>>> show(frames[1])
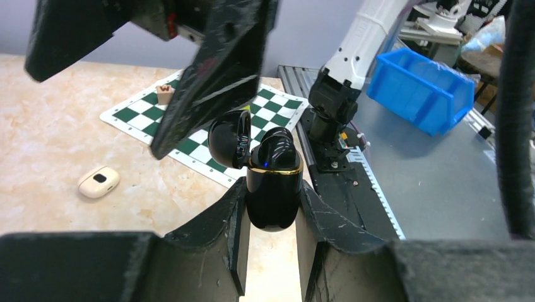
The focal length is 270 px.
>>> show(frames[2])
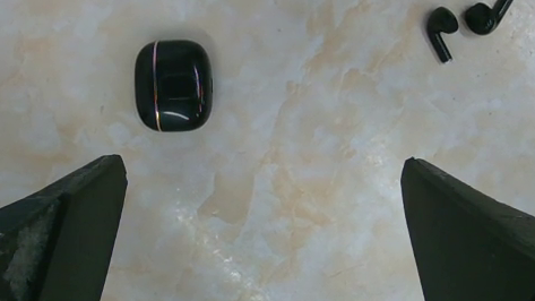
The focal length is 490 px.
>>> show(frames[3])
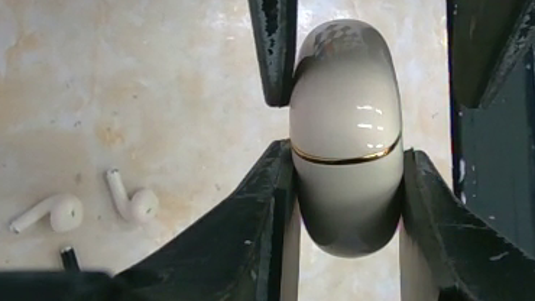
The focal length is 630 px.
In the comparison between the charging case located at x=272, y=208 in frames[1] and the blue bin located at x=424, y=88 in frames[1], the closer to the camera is the charging case.
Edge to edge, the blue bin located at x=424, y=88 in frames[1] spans 25.2cm.
